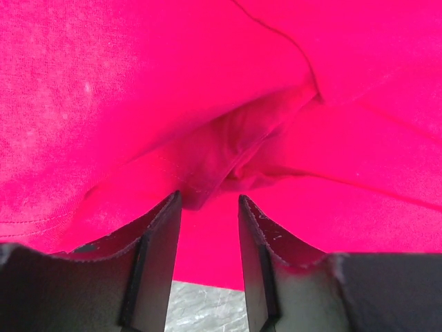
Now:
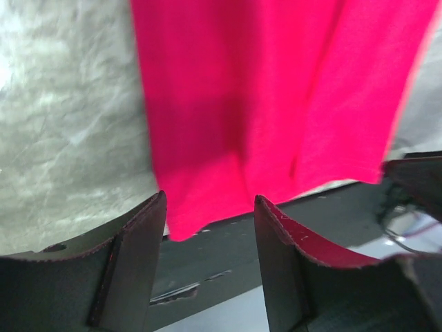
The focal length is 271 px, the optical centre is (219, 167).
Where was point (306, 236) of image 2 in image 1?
on the gripper
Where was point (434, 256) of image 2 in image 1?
on the gripper
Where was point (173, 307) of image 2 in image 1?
out of view
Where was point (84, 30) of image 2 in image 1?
out of view
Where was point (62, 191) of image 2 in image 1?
out of view
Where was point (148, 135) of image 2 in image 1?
out of view
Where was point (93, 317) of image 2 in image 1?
on the gripper
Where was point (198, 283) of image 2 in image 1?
out of view
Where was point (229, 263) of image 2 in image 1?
out of view
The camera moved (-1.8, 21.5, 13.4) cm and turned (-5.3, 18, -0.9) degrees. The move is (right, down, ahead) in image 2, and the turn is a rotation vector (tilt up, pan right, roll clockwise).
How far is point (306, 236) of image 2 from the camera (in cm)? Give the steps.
Same point in image 1: it moves with the camera, so can't triangulate
Depth by eye ≈ 8.8 cm
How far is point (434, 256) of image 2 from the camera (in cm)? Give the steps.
Same point in image 1: it moves with the camera, so can't triangulate
Depth by eye ≈ 3.3 cm
